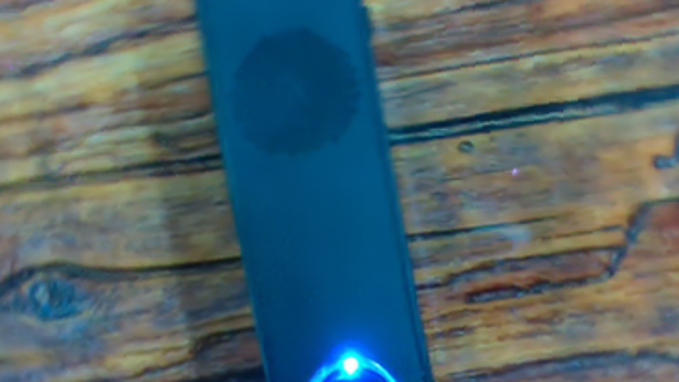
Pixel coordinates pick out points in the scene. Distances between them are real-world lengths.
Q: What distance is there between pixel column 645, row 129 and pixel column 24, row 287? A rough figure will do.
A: 11in.
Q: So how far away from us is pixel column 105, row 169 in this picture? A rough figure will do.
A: 14in.
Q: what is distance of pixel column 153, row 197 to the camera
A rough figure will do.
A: 14in.
